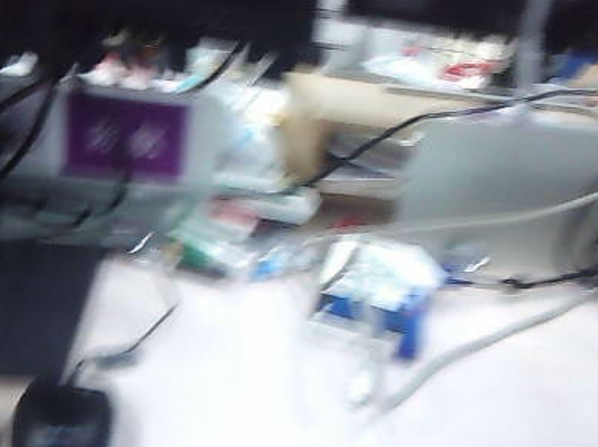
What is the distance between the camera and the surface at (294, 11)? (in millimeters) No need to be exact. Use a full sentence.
From the viewpoint of this photo, the surface at (294, 11) is 460 mm away.
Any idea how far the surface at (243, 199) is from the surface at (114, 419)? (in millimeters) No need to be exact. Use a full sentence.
The surface at (243, 199) and the surface at (114, 419) are 349 mm apart.
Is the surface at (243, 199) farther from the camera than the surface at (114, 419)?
Yes.
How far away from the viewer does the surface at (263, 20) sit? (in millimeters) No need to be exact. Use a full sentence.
In this image, the depth of the surface at (263, 20) is roughly 461 mm.
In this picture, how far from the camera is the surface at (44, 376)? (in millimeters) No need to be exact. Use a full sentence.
The estimated depth of the surface at (44, 376) from the camera is 482 mm.
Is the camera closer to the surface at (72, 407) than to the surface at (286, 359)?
Yes.
